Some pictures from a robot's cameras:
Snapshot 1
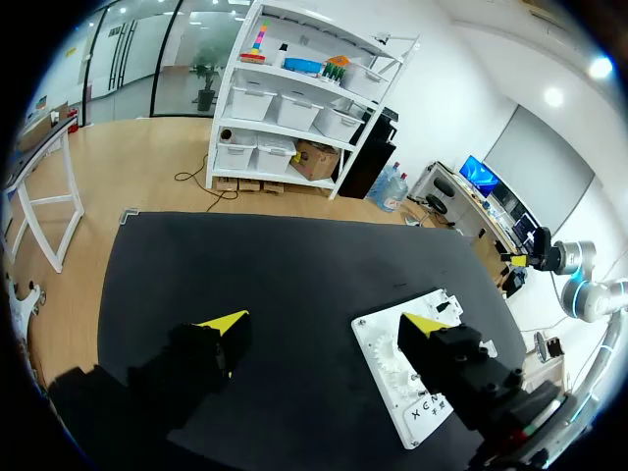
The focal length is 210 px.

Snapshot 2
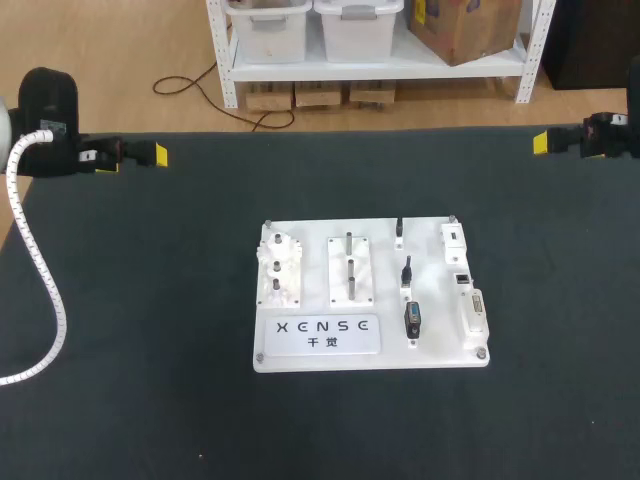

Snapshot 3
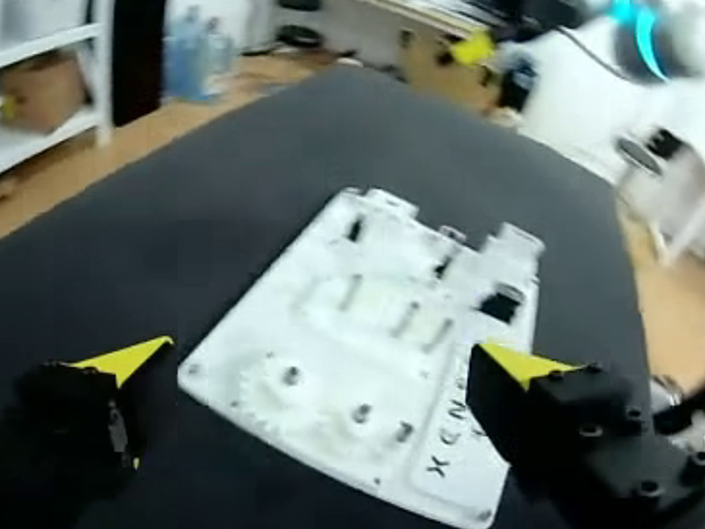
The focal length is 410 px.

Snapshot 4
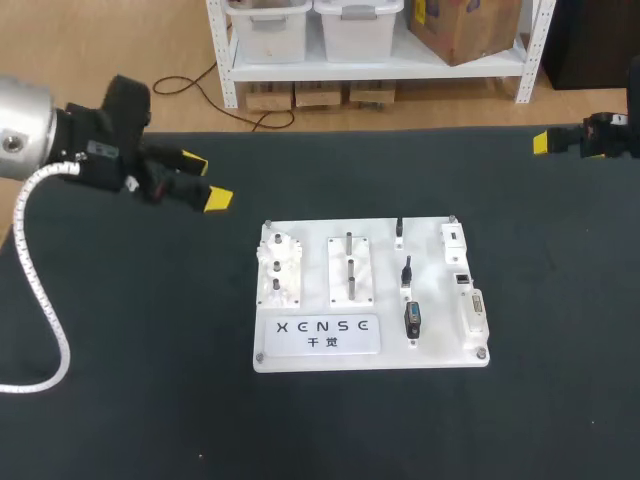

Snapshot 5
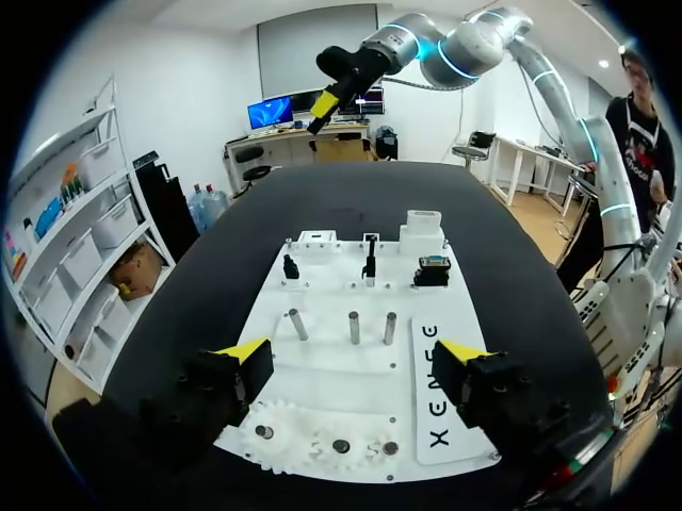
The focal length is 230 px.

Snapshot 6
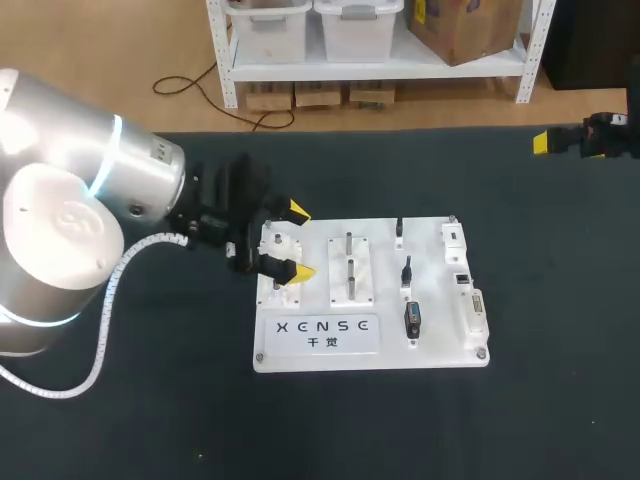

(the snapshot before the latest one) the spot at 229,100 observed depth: 6 feet
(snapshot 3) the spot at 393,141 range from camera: 2 feet
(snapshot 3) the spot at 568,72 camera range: 8 feet
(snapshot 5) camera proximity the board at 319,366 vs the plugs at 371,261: The board
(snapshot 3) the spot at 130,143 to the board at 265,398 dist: 6 feet
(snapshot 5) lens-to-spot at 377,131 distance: 8 feet
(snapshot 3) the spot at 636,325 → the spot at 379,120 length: 2 feet
